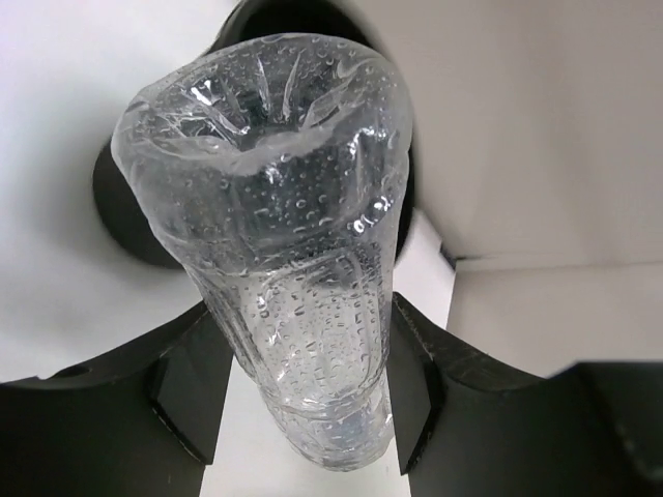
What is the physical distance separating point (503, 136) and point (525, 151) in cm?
5.6

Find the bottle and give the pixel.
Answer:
(278,207)

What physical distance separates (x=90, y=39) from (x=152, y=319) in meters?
0.31

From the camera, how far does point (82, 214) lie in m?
0.42

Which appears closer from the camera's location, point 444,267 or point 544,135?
point 544,135

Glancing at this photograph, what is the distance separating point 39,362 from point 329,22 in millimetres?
405

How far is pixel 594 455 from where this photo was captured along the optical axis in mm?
29

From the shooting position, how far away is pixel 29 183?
1.254ft

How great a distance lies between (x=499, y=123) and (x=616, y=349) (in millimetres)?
545

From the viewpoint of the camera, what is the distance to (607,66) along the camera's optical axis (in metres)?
0.59

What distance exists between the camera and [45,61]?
1.306ft

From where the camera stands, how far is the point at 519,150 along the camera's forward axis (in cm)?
76.8

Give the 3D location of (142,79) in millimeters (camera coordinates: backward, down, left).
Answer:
(-475, -204, 213)

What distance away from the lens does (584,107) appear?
2.132 feet

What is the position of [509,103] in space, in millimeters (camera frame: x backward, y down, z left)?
(-688, -255, -316)

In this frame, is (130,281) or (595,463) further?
(130,281)

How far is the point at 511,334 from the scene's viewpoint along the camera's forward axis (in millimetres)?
998

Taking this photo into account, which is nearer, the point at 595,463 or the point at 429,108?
the point at 595,463
